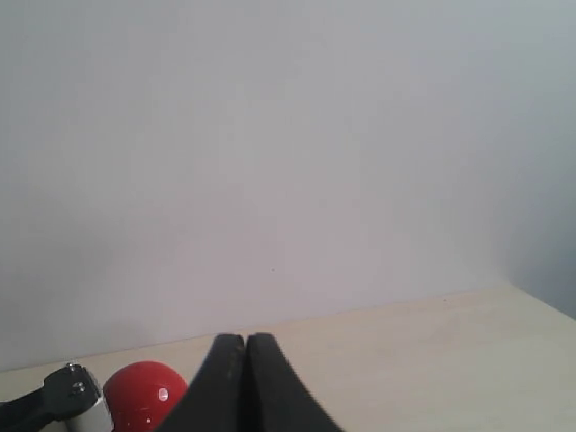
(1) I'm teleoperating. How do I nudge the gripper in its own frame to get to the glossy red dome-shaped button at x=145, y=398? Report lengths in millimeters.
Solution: 85 millimeters to the left, 239 millimeters down, 289 millimeters forward
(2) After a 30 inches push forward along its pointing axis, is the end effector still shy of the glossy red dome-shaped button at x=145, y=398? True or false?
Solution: false
